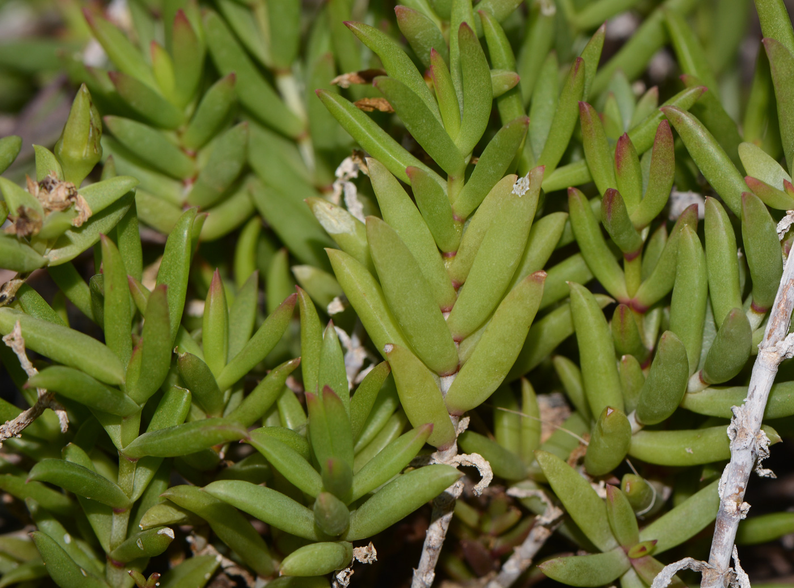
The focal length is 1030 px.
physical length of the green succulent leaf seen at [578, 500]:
2.2 centimetres
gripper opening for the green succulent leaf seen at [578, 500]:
0.5 centimetres
